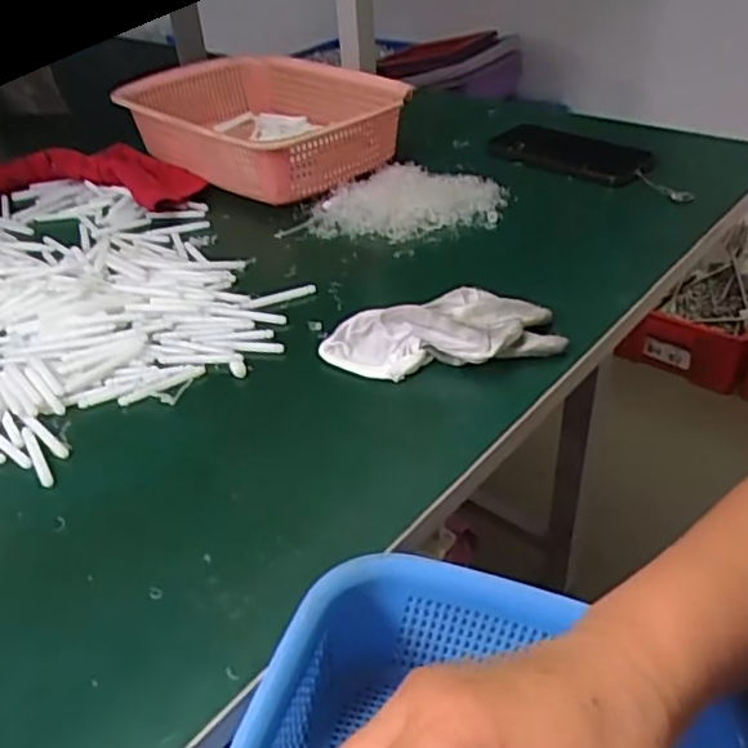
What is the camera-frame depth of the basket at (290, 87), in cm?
76.2
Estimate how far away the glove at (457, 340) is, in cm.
48.3
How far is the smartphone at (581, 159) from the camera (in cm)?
72.3
